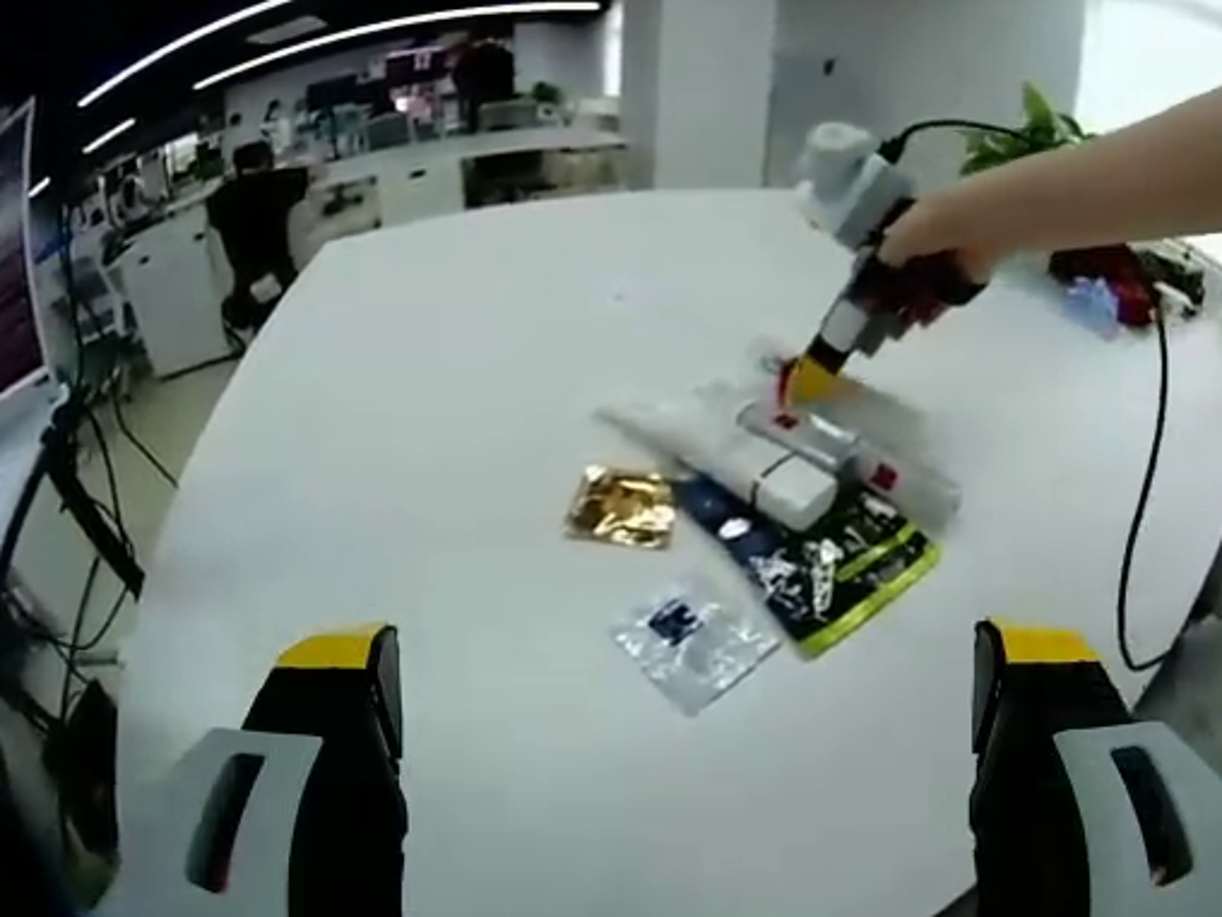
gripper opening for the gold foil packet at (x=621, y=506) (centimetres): 6.2
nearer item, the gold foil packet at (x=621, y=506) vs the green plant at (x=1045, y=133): gold foil packet
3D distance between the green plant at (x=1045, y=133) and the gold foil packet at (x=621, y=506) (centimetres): 105.1
